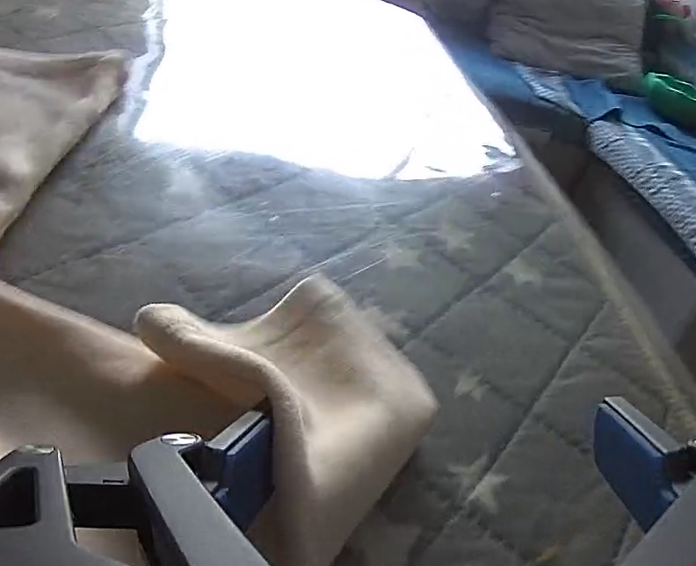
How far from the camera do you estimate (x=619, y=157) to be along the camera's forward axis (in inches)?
60.19

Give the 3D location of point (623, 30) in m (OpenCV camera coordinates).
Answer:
(0.956, -0.899, 2.016)

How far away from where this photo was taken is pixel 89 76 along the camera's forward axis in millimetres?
299

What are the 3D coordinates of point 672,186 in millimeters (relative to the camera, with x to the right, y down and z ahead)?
(764, -227, 1382)

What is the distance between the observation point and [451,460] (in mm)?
189

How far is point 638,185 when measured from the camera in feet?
4.744

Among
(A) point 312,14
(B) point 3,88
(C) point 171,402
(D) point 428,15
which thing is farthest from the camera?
(D) point 428,15

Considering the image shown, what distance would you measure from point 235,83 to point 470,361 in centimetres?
23.6

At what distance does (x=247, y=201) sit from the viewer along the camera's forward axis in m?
0.274

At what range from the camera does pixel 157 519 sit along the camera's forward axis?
75 mm

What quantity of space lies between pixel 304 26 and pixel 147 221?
1.058 ft

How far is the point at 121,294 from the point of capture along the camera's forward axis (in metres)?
0.209

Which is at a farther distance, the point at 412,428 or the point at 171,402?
the point at 412,428

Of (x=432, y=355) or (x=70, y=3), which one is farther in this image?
(x=70, y=3)

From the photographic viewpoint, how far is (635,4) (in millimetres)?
2026

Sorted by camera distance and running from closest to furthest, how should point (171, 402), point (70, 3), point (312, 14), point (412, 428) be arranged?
point (171, 402) → point (412, 428) → point (70, 3) → point (312, 14)

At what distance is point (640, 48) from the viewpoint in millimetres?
2054

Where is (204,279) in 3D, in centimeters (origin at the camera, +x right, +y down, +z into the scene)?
(-5.1, -0.1, 22.8)

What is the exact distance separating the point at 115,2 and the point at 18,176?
0.283 m

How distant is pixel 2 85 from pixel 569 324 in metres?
0.298

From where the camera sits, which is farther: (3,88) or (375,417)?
(3,88)

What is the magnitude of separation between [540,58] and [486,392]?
195.7cm

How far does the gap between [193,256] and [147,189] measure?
0.159 ft
